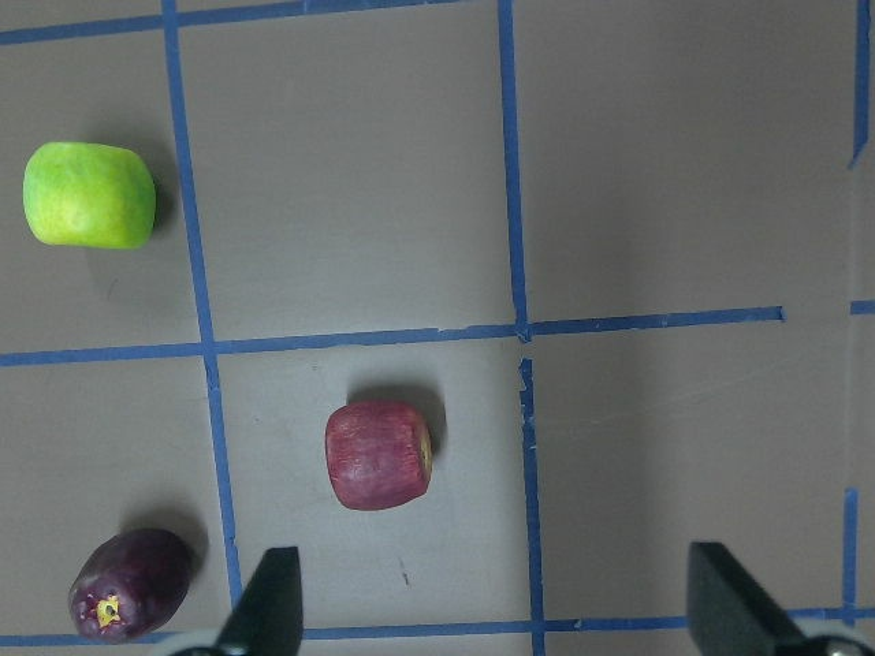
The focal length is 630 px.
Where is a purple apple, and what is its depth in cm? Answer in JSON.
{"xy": [130, 586], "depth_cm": 44.0}
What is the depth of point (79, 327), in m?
0.493
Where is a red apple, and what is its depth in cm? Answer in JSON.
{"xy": [379, 455], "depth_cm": 42.3}
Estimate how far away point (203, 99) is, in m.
0.464
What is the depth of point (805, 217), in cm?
45.3
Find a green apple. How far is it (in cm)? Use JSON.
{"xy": [89, 196], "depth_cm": 41.0}
